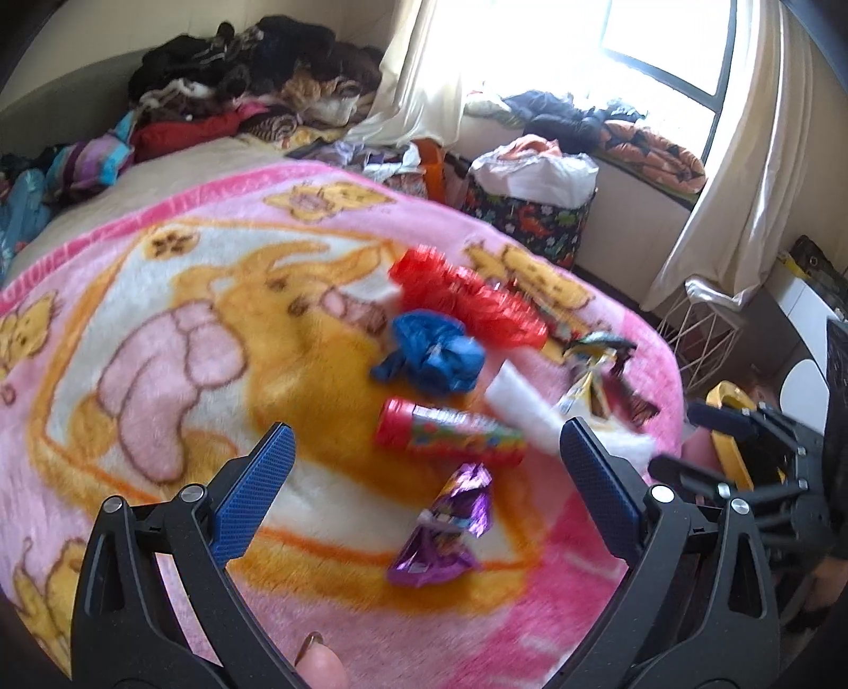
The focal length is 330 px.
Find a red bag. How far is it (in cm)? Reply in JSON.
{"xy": [496, 317], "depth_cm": 28.3}
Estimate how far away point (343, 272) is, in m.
0.34
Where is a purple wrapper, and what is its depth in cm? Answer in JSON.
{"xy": [434, 556], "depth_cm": 14.1}
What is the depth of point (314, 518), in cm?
15.7
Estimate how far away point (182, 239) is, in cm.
34.8
